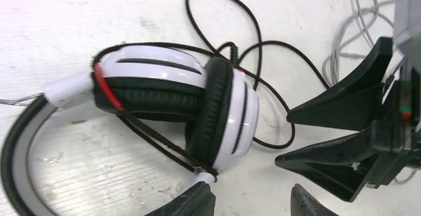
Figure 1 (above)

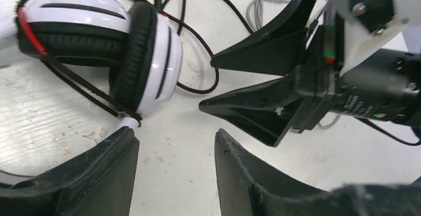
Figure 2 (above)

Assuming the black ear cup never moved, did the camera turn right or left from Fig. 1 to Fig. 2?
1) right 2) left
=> 1)
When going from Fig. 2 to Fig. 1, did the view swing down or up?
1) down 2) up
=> 2)
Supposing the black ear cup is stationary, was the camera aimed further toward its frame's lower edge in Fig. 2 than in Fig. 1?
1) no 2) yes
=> 2)
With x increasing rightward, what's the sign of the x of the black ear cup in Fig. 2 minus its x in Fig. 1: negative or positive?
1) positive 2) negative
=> 2)
